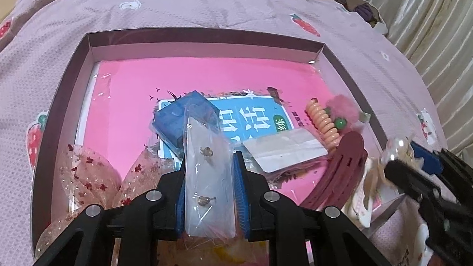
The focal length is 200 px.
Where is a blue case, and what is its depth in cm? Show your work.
Location: (177, 117)
Edge pixels: (161, 139), (211, 103)
Span in the image = sqrt((211 - 161)**2 + (139 - 103)**2) = 62 px
Actual span ~ 4.7 cm
Distance from the camera = focal length * actual span / span in the image = 200 * 4.7 / 62 = 15.2 cm
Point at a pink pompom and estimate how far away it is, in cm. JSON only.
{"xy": [343, 106], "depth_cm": 18.0}
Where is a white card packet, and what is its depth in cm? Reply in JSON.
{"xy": [285, 152], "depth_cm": 14.8}
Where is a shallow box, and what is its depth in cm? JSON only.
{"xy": [60, 98], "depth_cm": 12.5}
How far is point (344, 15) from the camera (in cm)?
46.5
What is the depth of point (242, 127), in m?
0.173
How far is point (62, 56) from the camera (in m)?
0.180
